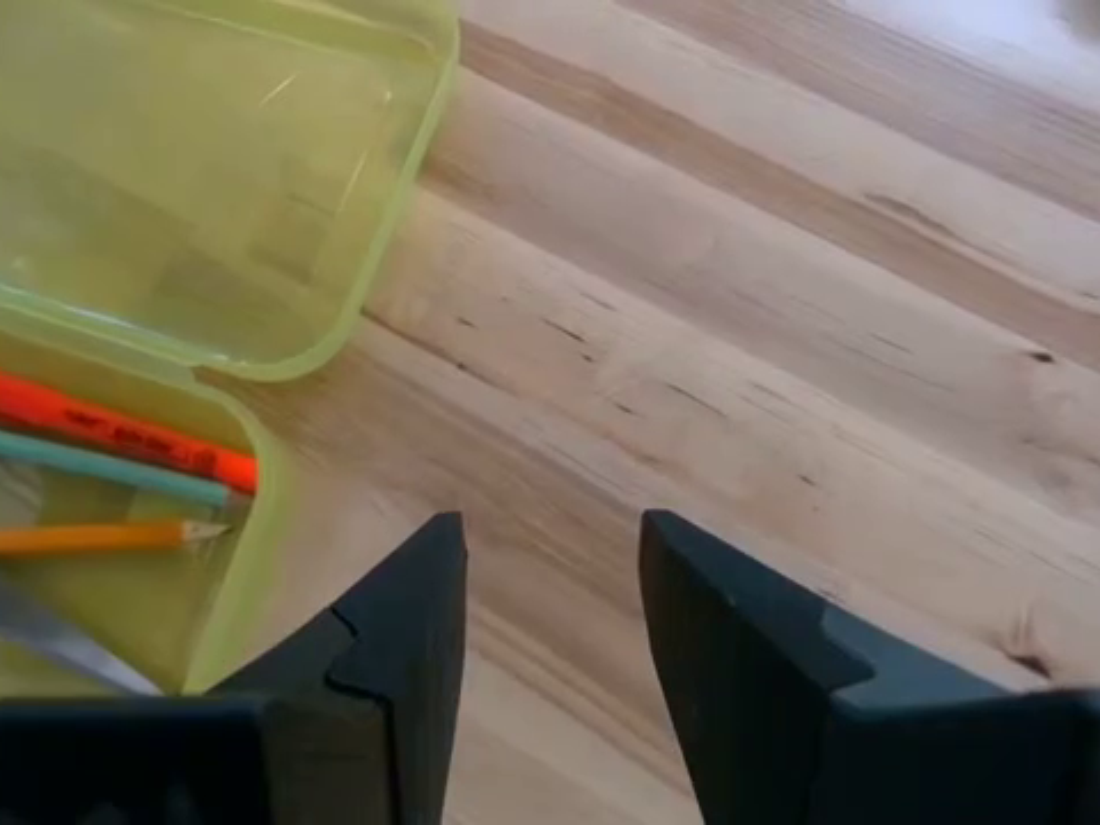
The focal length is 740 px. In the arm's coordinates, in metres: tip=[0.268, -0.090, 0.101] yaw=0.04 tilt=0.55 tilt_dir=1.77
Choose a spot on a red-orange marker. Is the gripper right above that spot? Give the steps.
Red-orange marker: at (56, 422)
Spot straight below the gripper: (569, 545)
Gap right in the image ≈ -0.159 m
Gap up in the image ≈ 0.036 m
Image right, in the arm's axes = (cos(yaw), sin(yaw)) = (cos(0.04), sin(0.04)) = (0.999, 0.040)
Image up, in the arm's axes = (-sin(yaw), cos(yaw)) = (-0.040, 0.999)
Move = gap right * image right + gap up * image up = -0.159 * (0.999, 0.040) + 0.036 * (-0.040, 0.999) = (-0.160, 0.030) m
New position = tip + move = (0.268, -0.090) + (-0.160, 0.030) = (0.108, -0.060) m
Length of the move = sqrt((-0.160)^2 + 0.030^2) = 0.163 m
Lined up (within 0.02 m)? 0.163 >= 0.02, so no
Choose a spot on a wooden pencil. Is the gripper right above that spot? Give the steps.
Wooden pencil: at (79, 544)
Spot straight below the gripper: (569, 545)
Gap right in the image ≈ -0.148 m
Gap up in the image ≈ -0.001 m
Image right, in the arm's axes = (cos(yaw), sin(yaw)) = (cos(0.04), sin(0.04)) = (0.999, 0.040)
Image up, in the arm's axes = (-sin(yaw), cos(yaw)) = (-0.040, 0.999)
Move = gap right * image right + gap up * image up = -0.148 * (0.999, 0.040) + (-0.001) * (-0.040, 0.999) = (-0.148, -0.007) m
New position = tip + move = (0.268, -0.090) + (-0.148, -0.007) = (0.120, -0.097) m
Length of the move = sqrt((-0.148)^2 + (-0.007)^2) = 0.148 m
Lined up (within 0.02 m)? 0.148 >= 0.02, so no
